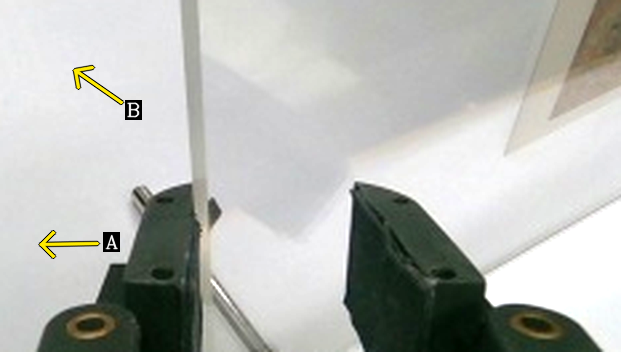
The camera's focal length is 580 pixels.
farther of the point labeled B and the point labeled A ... The point labeled B.
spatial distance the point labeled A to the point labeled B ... 2.7in.
